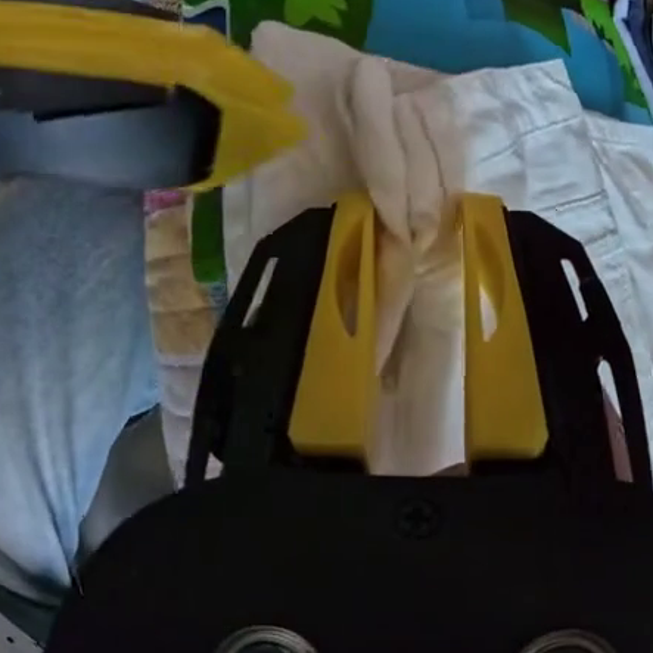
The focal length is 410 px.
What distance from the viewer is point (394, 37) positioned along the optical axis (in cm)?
26.9

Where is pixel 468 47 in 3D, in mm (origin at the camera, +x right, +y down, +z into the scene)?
(122, -246, 297)

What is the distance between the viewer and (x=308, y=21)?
0.243m

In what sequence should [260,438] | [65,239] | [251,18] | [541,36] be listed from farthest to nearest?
[541,36] > [65,239] > [251,18] > [260,438]

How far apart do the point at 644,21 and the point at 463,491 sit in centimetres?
76.9

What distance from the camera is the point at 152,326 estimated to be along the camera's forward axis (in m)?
0.284

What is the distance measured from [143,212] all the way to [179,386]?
0.131 m

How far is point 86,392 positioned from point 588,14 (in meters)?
0.768

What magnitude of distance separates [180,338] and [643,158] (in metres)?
0.528

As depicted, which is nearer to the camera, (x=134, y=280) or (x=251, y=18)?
(x=251, y=18)

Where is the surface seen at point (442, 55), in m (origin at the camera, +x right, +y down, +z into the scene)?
(0.093, -0.226, 0.288)

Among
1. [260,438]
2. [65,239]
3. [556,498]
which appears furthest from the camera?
[65,239]

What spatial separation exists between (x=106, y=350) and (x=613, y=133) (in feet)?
1.811

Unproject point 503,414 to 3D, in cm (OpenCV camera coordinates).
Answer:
(2.9, 1.6, 6.7)

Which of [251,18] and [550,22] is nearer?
[251,18]

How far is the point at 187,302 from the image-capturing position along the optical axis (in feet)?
0.847

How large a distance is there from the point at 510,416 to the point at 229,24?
0.937 ft

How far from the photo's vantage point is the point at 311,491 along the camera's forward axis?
0.195 ft

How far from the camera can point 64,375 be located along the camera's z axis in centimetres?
30.5

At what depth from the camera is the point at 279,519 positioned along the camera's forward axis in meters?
0.058

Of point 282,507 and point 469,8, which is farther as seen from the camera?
point 469,8

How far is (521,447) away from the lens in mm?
63

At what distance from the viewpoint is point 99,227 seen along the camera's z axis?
28.6 centimetres
